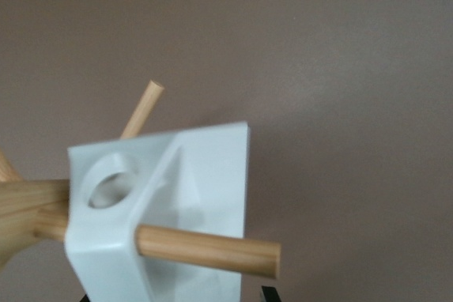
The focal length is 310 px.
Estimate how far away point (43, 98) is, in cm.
34.0
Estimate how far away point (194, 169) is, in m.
0.11
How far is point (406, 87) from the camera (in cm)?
37.8
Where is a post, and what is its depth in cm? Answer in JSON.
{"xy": [2, 217], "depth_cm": 8.2}
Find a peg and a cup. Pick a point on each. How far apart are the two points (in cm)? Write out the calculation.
Peg: at (208, 249), depth ~ 8.7 cm
Cup: at (122, 281), depth ~ 9.8 cm
Difference in the image plane ~ 3.0 cm
Depth difference = 9.8 - 8.7 = 1.1 cm
Straight-line distance = sqrt(difference in the image plane**2 + depth difference**2) = sqrt(3.0**2 + 1.1**2) = 3.2 cm
